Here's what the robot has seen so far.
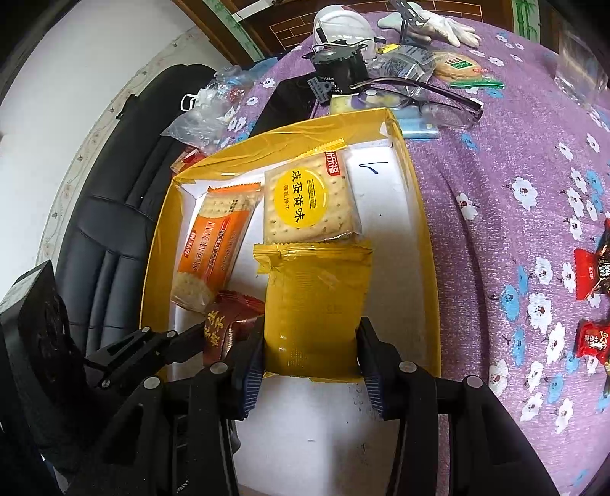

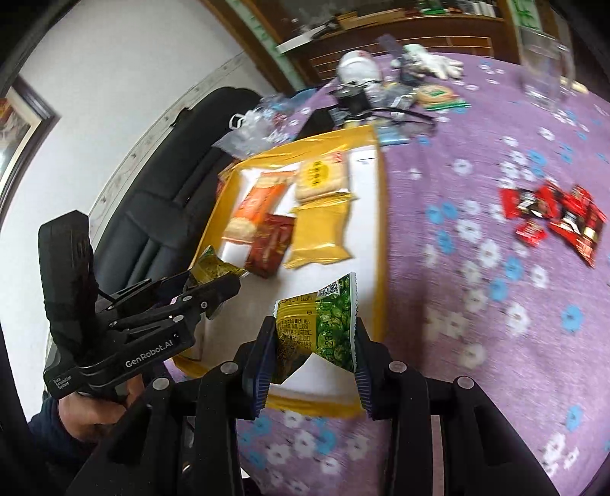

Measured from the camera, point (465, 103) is 0.248 metres away.
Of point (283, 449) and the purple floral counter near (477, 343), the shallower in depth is the purple floral counter near (477, 343).
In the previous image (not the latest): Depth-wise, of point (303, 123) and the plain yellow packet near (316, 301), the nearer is the plain yellow packet near (316, 301).
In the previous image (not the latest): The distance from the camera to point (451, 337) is 0.121 metres.
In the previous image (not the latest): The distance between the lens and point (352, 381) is 0.098 metres.
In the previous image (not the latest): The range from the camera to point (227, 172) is 0.213 metres.
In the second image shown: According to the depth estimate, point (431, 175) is 0.214 metres from the camera.
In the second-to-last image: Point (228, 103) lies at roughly 0.771 metres from the camera.
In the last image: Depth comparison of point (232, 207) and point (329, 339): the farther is point (232, 207).
